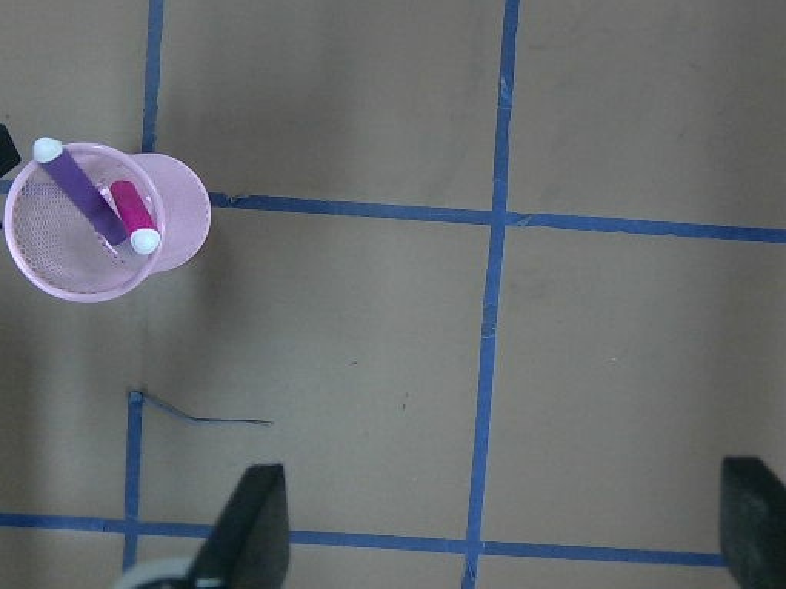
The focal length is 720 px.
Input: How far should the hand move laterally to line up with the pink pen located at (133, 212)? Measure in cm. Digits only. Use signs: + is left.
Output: 19.1
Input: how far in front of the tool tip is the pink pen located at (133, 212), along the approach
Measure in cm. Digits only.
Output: 25.2
